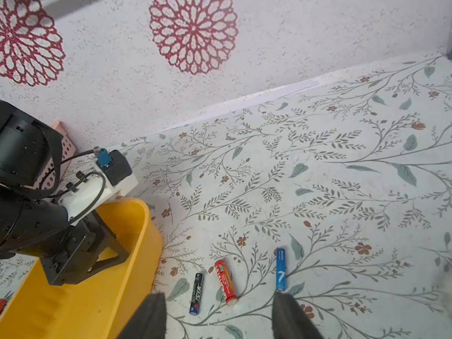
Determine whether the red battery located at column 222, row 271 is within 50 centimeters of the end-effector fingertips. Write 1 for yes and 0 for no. 1
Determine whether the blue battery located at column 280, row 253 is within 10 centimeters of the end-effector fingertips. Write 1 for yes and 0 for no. 0
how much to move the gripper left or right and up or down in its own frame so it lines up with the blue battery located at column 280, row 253 7.1 centimeters to the right, then 13.0 centimeters down
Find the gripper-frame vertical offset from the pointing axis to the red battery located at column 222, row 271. 15.0 centimeters down
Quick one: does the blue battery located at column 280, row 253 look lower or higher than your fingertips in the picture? higher
